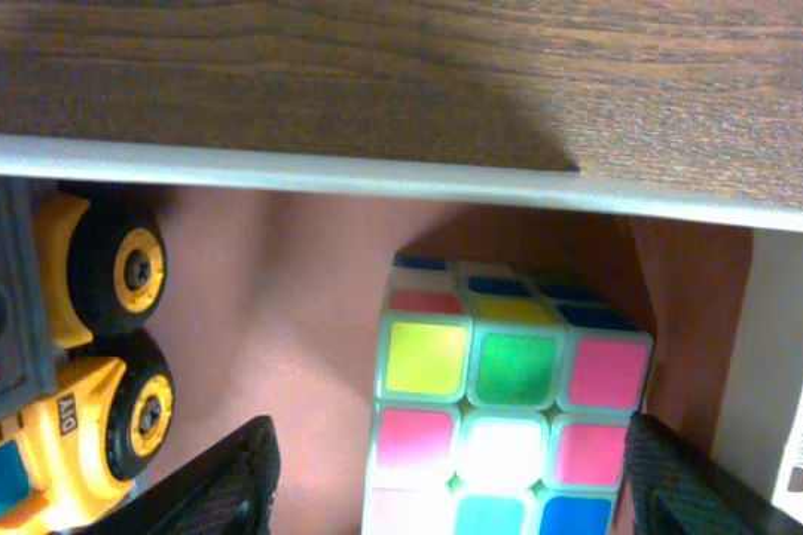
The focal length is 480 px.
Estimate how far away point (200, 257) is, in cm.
14.2
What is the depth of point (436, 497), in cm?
10.2
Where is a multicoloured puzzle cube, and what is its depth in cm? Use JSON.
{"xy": [512, 366], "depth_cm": 9.6}
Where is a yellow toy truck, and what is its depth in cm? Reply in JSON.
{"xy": [69, 372], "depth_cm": 11.5}
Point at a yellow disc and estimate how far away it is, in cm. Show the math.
Pixel: (142, 244)
Edges: (134, 313), (143, 230)
Span in the image = √((143 - 134)² + (313 - 230)²) = 83 px
Physical span ≈ 2.0 cm
Depth = focal length × physical span / span in the image = 480 × 2.0 / 83 = 11.6 cm
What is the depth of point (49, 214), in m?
0.09
